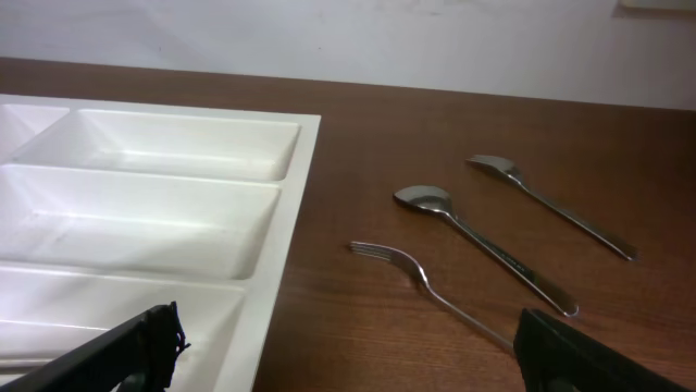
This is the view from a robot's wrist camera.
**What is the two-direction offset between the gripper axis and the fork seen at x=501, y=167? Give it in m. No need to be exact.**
Aligning the claw with the fork seen at x=501, y=167 in the gripper's frame takes 0.18 m to the right and 0.07 m down.

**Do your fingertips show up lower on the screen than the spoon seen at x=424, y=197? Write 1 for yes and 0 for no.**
1.

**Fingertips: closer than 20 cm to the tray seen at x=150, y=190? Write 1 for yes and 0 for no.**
0

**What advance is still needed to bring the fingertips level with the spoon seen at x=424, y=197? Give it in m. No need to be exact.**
For the fingertips to be even with the spoon seen at x=424, y=197, the arm must advance 0.25 m.

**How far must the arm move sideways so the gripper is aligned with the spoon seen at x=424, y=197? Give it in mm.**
Lining my fingers up with the spoon seen at x=424, y=197 takes a sideways move of 79 mm to the right.

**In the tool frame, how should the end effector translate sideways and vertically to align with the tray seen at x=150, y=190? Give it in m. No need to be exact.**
The alignment correction needed for the tray seen at x=150, y=190 in the gripper frame is 0.17 m to the left and 0.05 m down.

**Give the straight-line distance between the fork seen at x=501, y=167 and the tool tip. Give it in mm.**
The fork seen at x=501, y=167 sits 359 mm from the gripper's fingertips.

